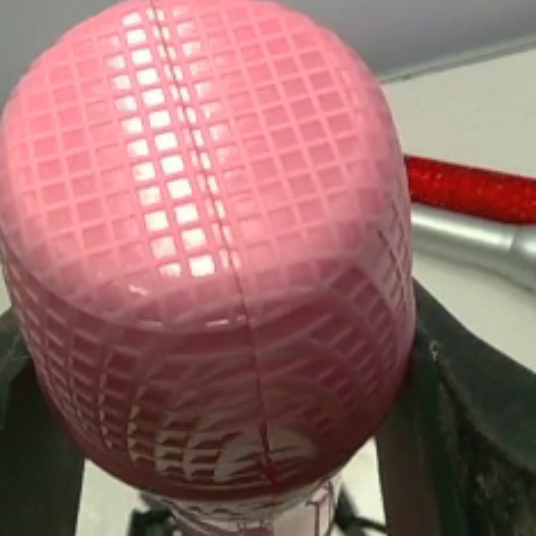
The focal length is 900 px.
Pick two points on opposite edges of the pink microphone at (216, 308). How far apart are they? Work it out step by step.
Actual span: about 4.2 cm
Endpoints: (21, 320), (412, 297)
Span in pixels = sqrt((412 - 21)^2 + (320 - 297)^2) = 392 px
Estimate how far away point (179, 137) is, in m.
0.09
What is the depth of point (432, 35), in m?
0.83
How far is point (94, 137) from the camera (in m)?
0.09
